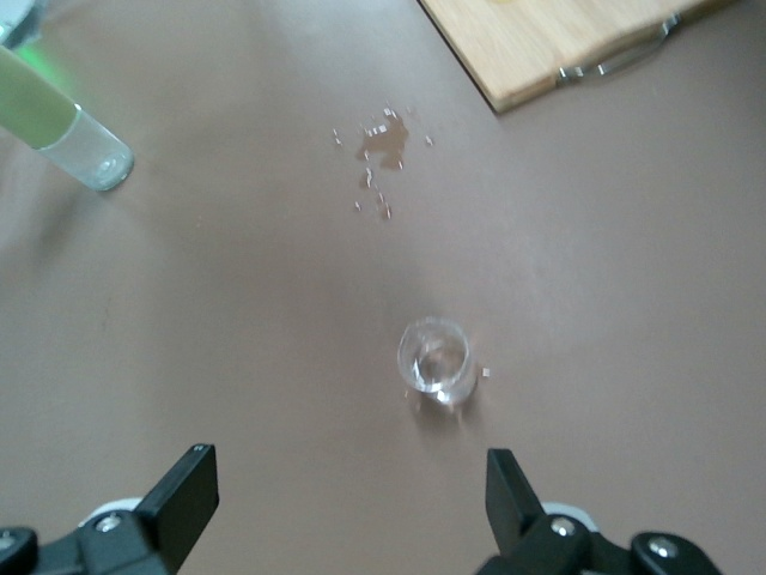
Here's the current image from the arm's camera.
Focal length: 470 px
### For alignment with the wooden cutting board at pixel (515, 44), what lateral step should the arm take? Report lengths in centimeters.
Right by 13.9 cm

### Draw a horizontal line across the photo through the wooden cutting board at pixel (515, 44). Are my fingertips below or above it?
Below

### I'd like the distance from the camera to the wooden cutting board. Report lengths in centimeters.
Around 44.7 cm

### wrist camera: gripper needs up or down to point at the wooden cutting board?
Up

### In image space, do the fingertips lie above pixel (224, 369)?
No

